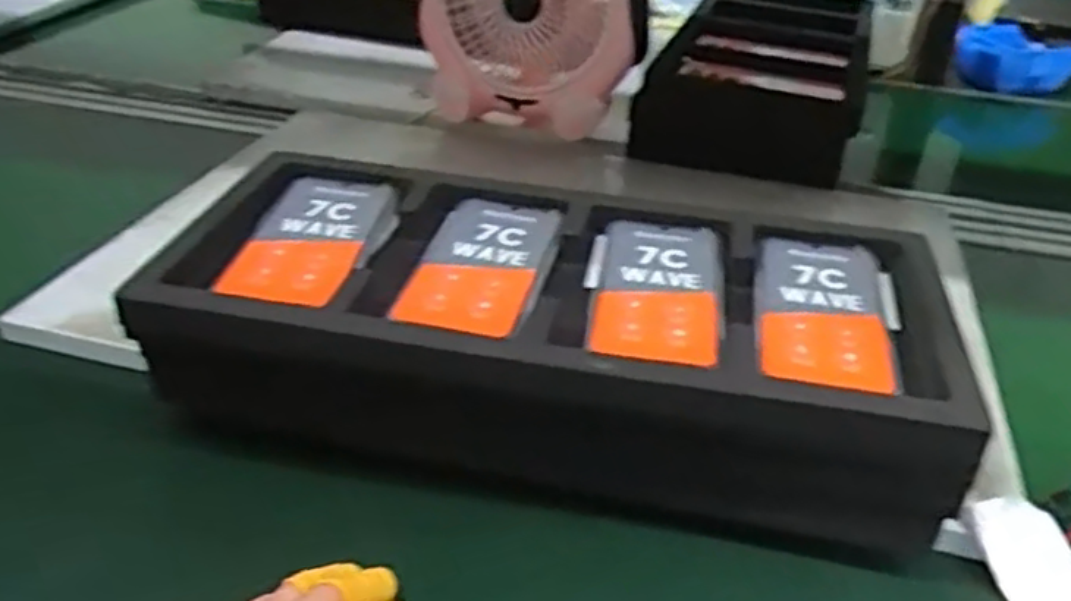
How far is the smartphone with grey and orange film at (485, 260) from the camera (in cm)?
60.6
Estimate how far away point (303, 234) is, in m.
0.608
